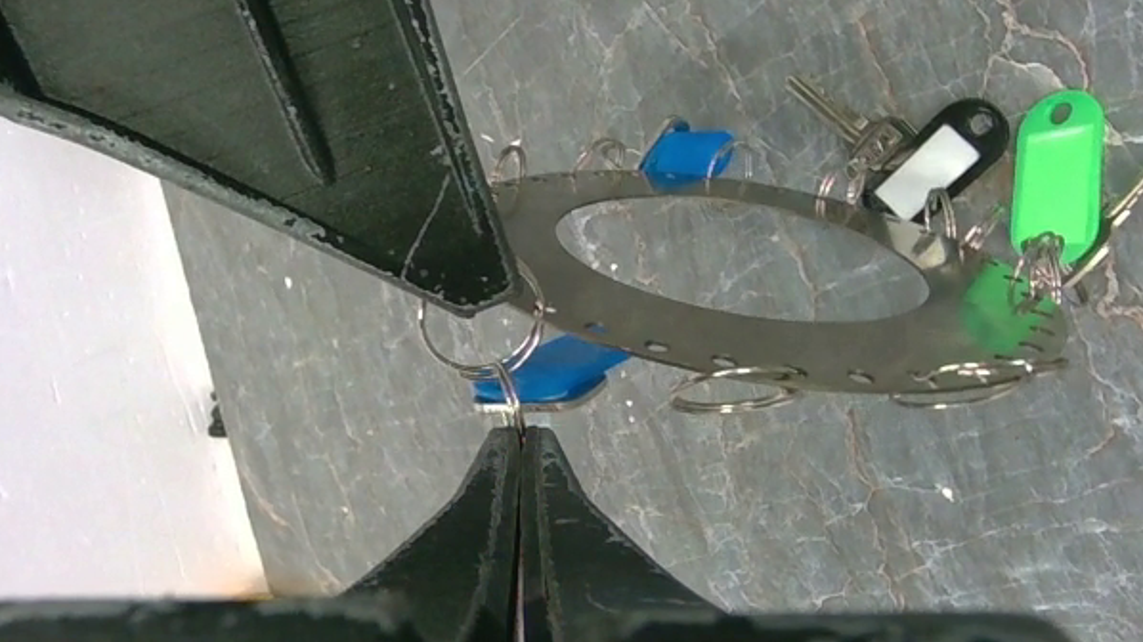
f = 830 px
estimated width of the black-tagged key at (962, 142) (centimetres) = 2.0
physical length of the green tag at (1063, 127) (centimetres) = 3.9
